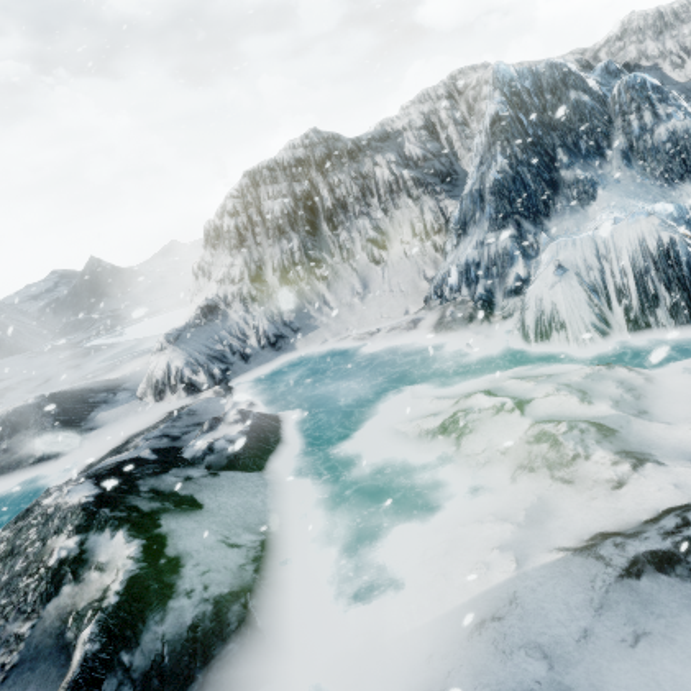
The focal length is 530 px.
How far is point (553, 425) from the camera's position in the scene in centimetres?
550

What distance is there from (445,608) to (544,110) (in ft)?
42.9

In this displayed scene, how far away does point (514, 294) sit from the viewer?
403 inches

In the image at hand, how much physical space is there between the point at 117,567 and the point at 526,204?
1055 centimetres

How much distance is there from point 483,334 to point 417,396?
2416 millimetres

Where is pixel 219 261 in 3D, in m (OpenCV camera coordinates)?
(-3.63, -2.44, 14.90)

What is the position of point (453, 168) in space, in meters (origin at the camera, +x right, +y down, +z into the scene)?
(3.29, -5.44, 15.69)

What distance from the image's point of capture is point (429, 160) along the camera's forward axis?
15.7m

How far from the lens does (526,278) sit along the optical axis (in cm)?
1042

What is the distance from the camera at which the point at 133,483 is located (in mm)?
6217

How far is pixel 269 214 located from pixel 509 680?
43.2ft

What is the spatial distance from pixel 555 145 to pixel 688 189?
3.24 m

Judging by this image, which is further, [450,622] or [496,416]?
[496,416]

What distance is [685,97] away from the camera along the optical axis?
13.1 meters

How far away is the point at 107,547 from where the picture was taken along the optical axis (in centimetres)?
515

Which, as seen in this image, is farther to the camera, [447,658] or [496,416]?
[496,416]

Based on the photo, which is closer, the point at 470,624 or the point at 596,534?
the point at 470,624

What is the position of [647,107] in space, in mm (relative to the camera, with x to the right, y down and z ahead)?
(7129, -5647, 12092)

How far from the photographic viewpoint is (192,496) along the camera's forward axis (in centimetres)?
609

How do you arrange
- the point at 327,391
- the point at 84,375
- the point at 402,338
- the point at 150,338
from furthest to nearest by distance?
the point at 150,338 → the point at 84,375 → the point at 402,338 → the point at 327,391

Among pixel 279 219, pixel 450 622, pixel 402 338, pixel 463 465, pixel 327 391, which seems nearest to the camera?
pixel 450 622

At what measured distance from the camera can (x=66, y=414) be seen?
448 inches

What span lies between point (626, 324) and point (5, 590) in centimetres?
825
